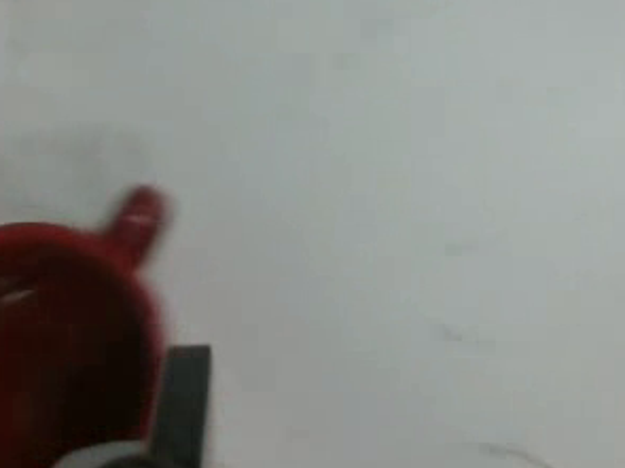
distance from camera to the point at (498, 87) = 53.8 cm
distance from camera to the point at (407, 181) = 53.2 cm
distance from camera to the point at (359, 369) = 52.0 cm
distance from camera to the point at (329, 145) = 53.3 cm
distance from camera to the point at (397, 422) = 51.8 cm
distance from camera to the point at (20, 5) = 53.8 cm
